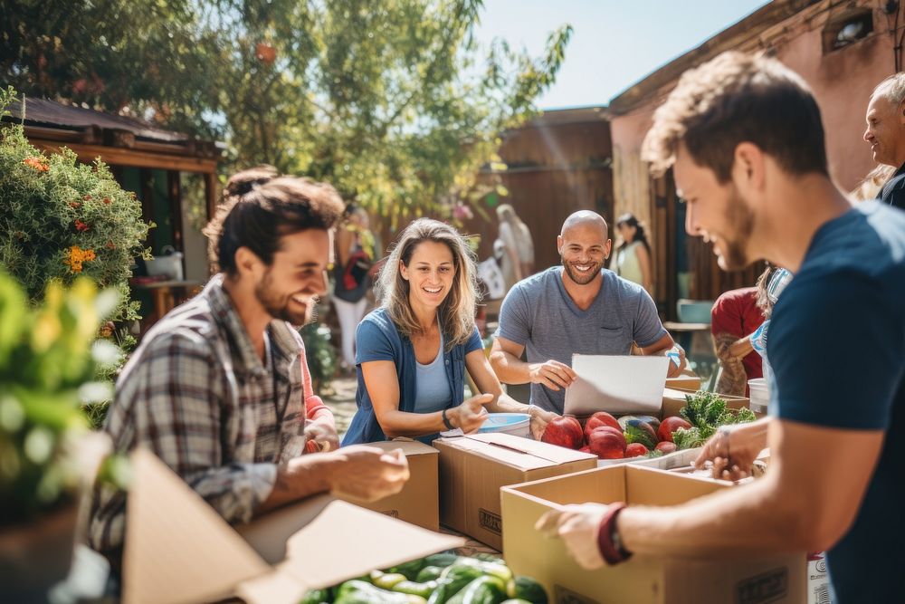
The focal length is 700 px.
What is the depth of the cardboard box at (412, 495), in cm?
219.3
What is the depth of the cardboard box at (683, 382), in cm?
346.1
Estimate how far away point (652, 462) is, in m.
2.199
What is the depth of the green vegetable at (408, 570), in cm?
175.3
